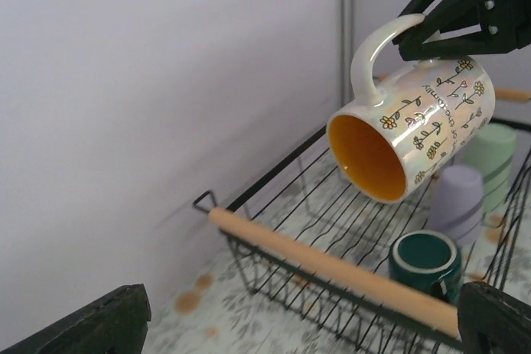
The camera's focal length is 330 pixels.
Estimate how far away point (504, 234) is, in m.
0.546
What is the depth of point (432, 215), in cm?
50.5
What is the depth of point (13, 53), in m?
0.279
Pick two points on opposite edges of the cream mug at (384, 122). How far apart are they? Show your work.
Real size: about 12.0 cm
Edge pixels: (340, 167), (447, 59)
Apparent size = sqrt((447 - 340)^2 + (167 - 59)^2) = 152 px
